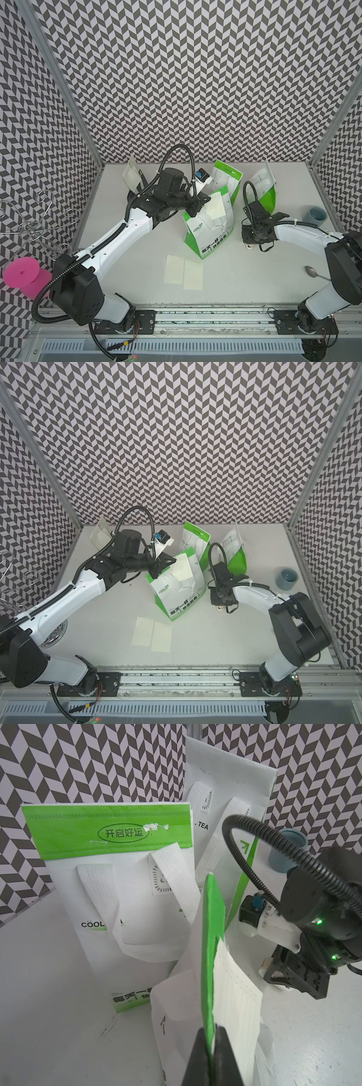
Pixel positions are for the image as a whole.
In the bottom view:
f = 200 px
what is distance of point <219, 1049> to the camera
It's 7.1 cm away.
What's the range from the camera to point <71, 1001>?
It's about 33.8 cm away.
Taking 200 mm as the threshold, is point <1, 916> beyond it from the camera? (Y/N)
Y.
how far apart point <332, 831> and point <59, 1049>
Best guess: 76.0 cm.
